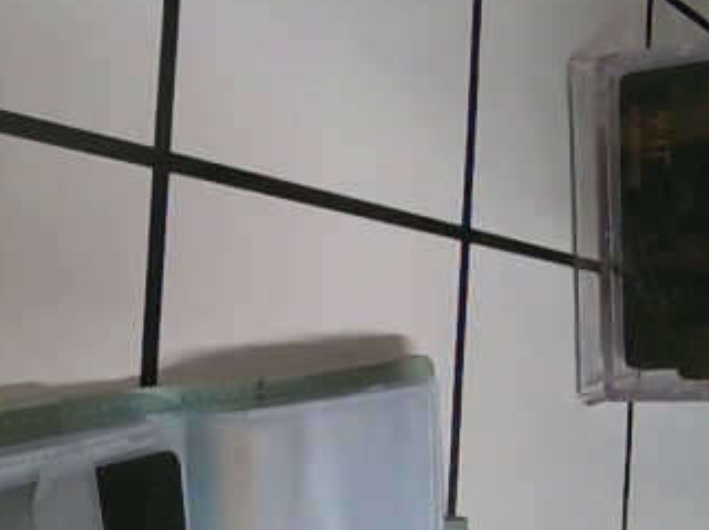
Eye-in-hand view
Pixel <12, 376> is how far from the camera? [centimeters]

14.0 centimeters.

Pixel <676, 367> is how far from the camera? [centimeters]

28.4 centimeters.

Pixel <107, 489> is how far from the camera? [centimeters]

14.2 centimeters.

